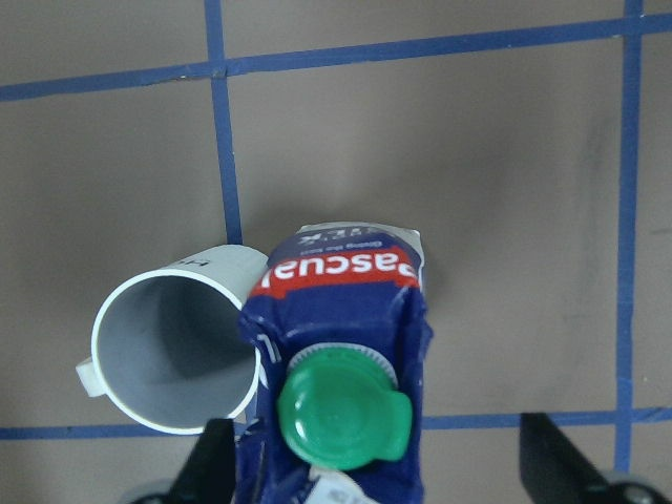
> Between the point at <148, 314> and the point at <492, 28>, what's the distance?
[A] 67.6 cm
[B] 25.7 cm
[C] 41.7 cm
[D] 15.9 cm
[B]
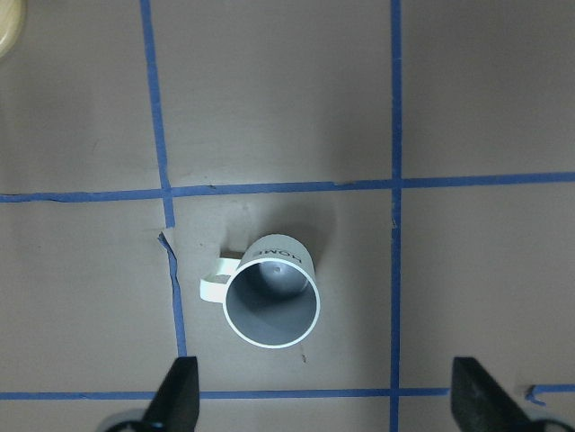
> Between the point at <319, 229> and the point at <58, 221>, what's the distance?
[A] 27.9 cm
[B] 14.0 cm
[A]
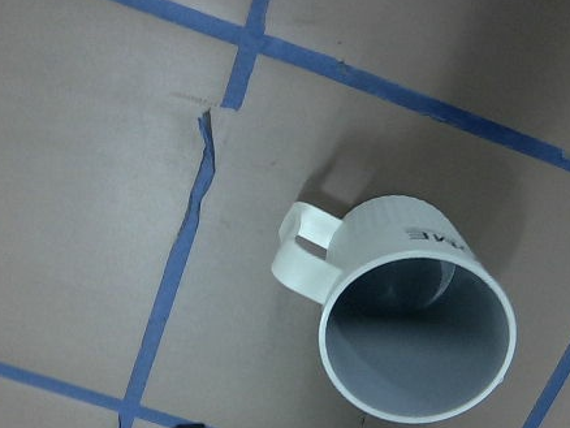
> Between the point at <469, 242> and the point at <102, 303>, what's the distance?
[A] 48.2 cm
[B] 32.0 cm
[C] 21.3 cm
[C]
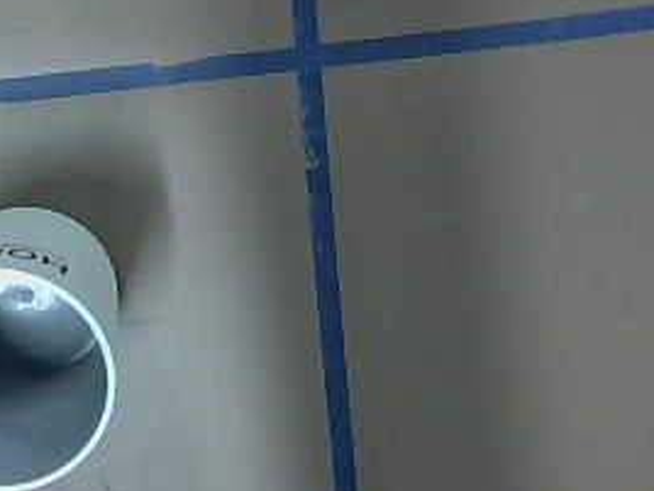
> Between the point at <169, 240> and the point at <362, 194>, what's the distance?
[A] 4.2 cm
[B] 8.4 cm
[B]
